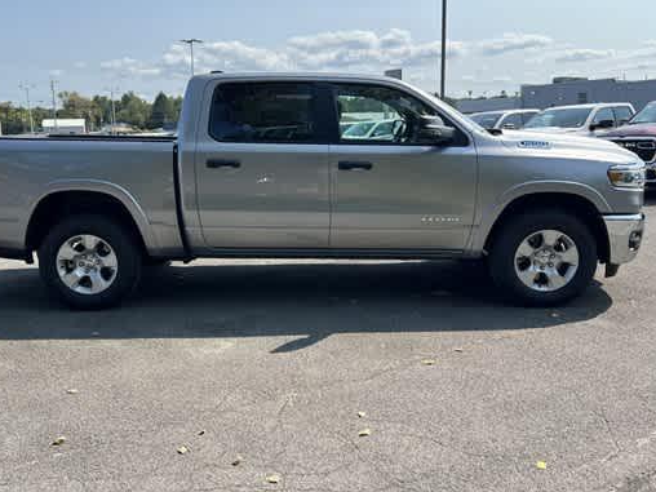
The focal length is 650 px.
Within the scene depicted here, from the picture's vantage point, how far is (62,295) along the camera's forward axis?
5600 mm

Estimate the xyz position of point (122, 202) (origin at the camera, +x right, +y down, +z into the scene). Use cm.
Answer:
(-176, -37, 547)

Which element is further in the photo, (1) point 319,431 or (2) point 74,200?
(2) point 74,200

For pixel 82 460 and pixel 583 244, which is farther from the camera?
pixel 583 244

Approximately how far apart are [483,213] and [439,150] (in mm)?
658

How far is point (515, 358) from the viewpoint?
461cm

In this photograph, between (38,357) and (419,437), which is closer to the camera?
(419,437)

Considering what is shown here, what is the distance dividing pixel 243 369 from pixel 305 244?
61.5 inches

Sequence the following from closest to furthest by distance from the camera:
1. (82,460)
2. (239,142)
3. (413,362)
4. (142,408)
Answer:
1. (82,460)
2. (142,408)
3. (413,362)
4. (239,142)

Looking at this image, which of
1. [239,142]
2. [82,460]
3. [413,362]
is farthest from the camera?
[239,142]

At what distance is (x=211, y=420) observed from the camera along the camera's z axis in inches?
144

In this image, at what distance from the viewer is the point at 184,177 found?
5.42 meters

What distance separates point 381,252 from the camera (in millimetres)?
5682

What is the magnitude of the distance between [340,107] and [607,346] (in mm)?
2788

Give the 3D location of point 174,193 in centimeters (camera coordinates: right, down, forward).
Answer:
(-130, -45, 547)

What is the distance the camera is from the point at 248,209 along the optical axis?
18.1 feet

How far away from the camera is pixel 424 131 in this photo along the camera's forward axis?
5477 mm

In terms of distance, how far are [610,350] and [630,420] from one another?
1144mm

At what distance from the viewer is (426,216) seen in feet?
18.3

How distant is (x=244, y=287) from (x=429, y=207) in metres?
2.12

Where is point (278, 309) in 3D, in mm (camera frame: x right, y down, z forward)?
(-442, 559, 5780)

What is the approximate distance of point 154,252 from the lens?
223 inches

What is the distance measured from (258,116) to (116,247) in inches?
65.3
